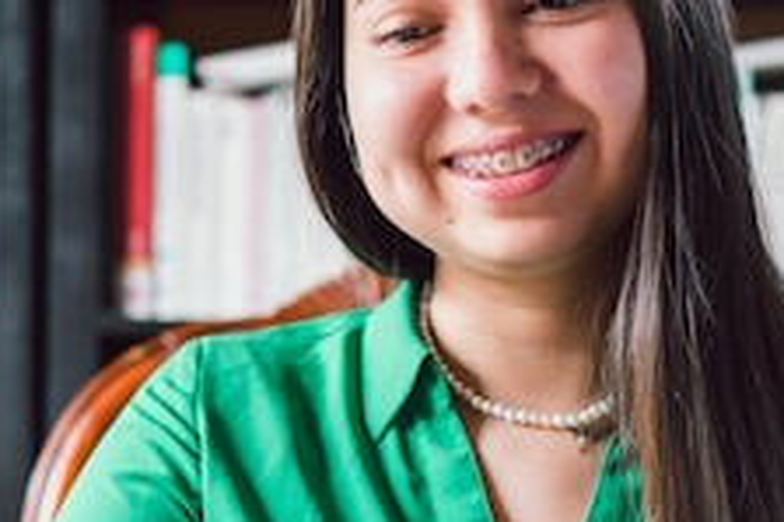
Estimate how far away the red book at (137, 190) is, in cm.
237.9
